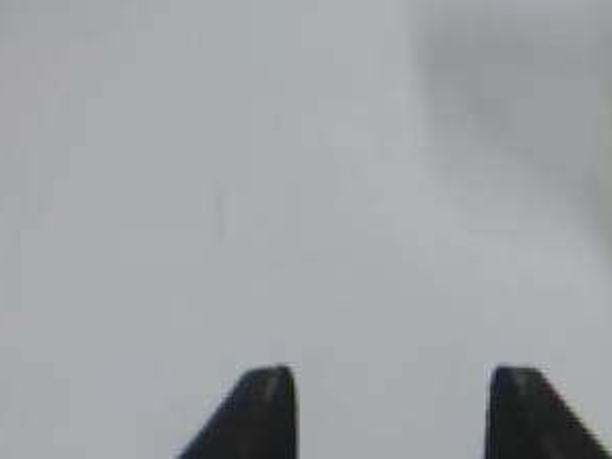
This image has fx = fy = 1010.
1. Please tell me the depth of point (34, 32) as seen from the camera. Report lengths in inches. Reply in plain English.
Seen from the camera, point (34, 32) lies at a depth of 22.4 inches.
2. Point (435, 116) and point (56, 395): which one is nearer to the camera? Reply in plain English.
Between point (56, 395) and point (435, 116), the nearer to the camera turns out to be point (56, 395).
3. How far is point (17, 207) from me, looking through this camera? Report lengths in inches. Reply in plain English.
Point (17, 207) sits 18.9 inches from the camera.
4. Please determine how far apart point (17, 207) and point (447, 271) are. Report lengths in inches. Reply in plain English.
The 3D distance between point (17, 207) and point (447, 271) comes to 7.9 inches.
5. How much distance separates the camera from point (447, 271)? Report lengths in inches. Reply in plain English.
Point (447, 271) lies at roughly 17.6 inches from the camera.
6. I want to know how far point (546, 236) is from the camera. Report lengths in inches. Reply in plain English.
The range from the camera to point (546, 236) is 18.1 inches.
